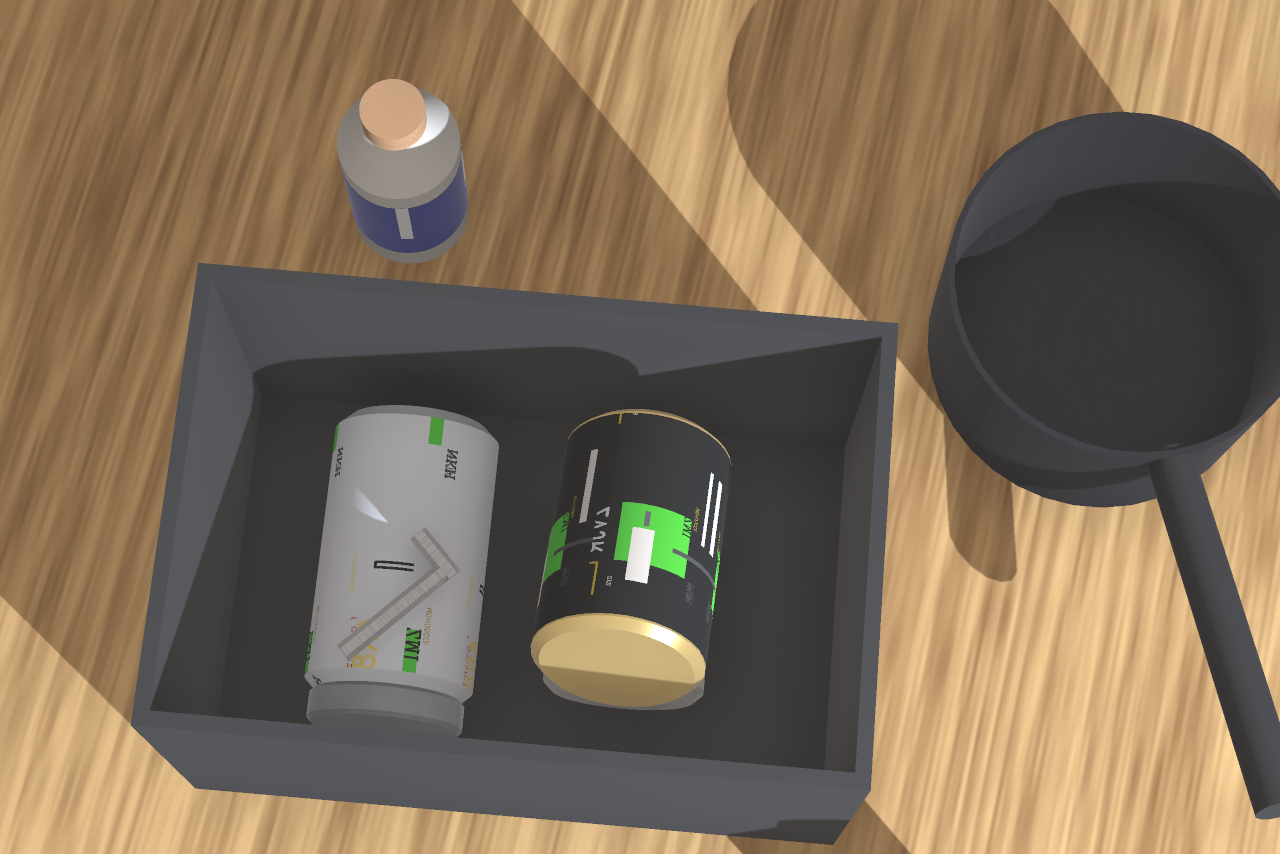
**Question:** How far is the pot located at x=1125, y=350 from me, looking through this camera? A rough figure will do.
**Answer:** 124 centimeters

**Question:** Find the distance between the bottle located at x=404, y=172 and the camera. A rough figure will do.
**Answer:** 116 centimeters

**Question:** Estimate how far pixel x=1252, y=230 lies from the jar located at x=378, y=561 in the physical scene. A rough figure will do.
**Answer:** 45 centimeters

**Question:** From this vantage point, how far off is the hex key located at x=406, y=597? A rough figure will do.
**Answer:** 112 centimeters

